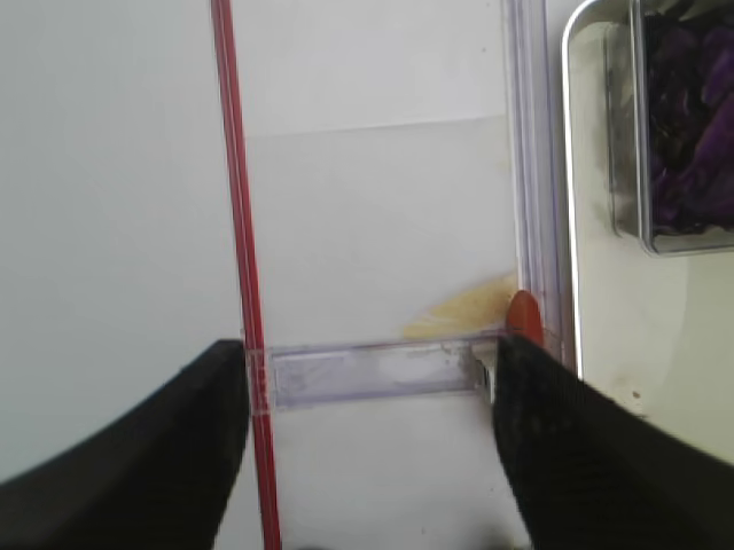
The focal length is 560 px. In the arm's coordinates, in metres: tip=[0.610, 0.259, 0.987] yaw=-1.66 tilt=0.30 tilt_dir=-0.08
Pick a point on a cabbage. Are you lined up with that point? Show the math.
Cabbage: pixel (689, 48)
Going straight down, the gripper lands at: (367, 270)
Gap right in the image: about 0.166 m
Gap up in the image: about 0.116 m
Image right, in the arm's axes = (cos(yaw), sin(yaw)) = (cos(-1.66), sin(-1.66)) = (-0.089, -0.996)
Image up, in the arm's axes = (-sin(yaw), cos(yaw)) = (0.996, -0.089)
Move = gap right * image right + gap up * image up = 0.166 * (-0.089, -0.996) + 0.116 * (0.996, -0.089) = (0.101, -0.176) m
New position = tip + move = (0.610, 0.259) + (0.101, -0.176) = (0.711, 0.083) m
Distance to move = sqrt(0.101^2 + (-0.176)^2) = 0.203 m
Lined up (within 0.02 m)? 0.203 >= 0.02, so no
